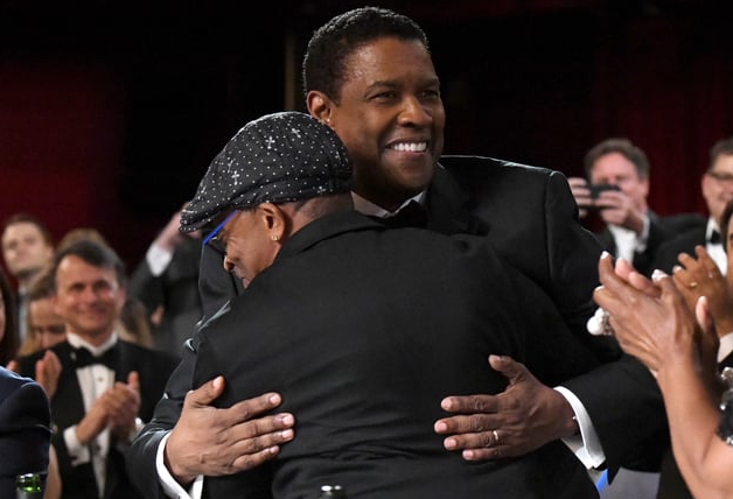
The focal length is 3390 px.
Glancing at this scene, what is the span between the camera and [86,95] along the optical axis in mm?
21941

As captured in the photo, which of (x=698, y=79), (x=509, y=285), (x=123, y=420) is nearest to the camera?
(x=509, y=285)

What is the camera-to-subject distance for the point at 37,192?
71.3ft

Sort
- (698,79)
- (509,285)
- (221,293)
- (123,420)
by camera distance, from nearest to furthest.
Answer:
(509,285)
(221,293)
(123,420)
(698,79)

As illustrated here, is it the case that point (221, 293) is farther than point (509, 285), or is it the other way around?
point (221, 293)

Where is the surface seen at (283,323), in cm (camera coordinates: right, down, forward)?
(-11, 10, 455)

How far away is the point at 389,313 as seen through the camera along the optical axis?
14.7 feet

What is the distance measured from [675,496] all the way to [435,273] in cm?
319

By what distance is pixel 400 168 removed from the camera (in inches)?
213

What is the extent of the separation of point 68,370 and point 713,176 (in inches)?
109

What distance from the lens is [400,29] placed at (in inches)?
220

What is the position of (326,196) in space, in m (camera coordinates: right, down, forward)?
(-0.06, -0.07, 4.69)

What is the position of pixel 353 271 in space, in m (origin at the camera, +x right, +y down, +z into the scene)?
(-0.02, 0.03, 4.52)

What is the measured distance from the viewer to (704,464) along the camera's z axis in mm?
3599

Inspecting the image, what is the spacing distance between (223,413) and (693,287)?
0.89 metres

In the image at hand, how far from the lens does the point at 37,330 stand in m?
12.1

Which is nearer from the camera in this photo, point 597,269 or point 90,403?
point 597,269

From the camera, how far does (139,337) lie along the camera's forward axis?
12.5 m

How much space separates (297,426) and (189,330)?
30.5ft

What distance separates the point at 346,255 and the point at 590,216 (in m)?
15.3

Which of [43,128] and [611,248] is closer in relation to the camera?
[611,248]

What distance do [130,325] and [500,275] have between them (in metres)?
7.96

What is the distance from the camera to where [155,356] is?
11.5 metres
